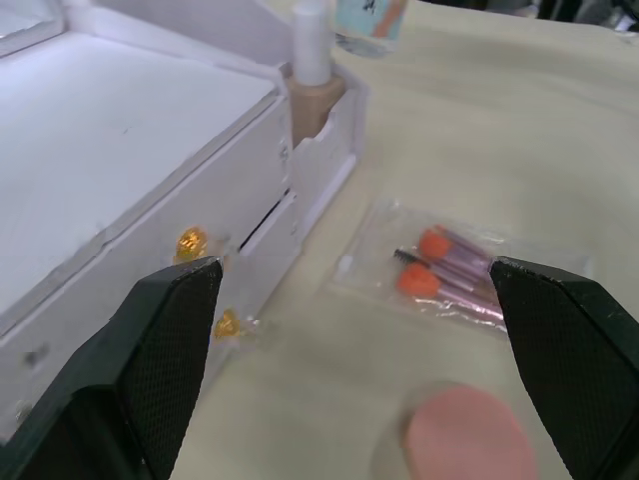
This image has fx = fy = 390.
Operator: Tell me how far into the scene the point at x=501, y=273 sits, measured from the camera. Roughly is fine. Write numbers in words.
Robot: nine centimetres
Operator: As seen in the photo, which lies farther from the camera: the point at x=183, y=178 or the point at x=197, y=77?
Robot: the point at x=197, y=77
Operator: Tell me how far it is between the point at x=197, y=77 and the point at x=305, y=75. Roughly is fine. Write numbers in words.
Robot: ten centimetres
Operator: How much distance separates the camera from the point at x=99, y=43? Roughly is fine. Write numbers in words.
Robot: nineteen centimetres
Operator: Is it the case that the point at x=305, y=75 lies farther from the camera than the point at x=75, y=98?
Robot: yes
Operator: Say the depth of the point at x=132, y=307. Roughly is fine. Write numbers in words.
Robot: seven centimetres
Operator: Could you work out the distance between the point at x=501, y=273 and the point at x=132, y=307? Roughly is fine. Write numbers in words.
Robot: eight centimetres
